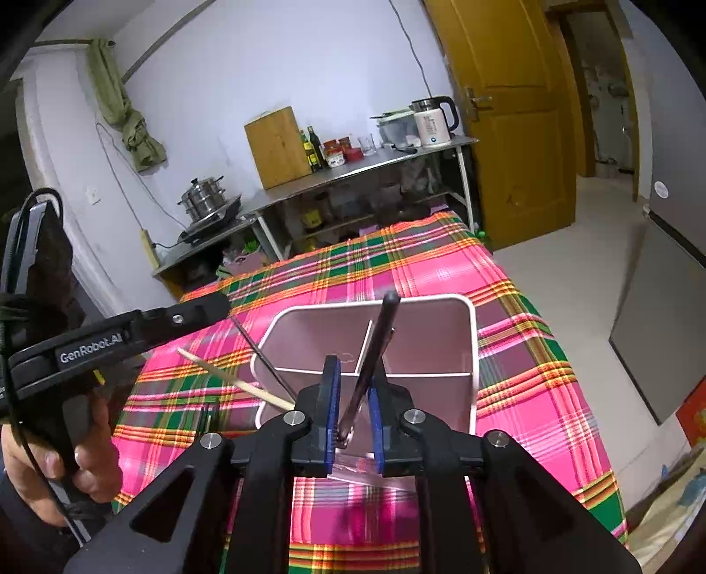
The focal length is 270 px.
Question: Give me the range from the camera to the spot at pixel column 151, row 217. Report lengths in meters.
Answer: Estimated at 1.26 m.

Question: what is distance of the spot at pixel column 167, row 236 to the camera
Report lengths in meters.
Answer: 1.41 m.

Question: In this picture, how far from the camera is the spot at pixel column 514, row 180, in meters?
Answer: About 1.21 m from the camera.

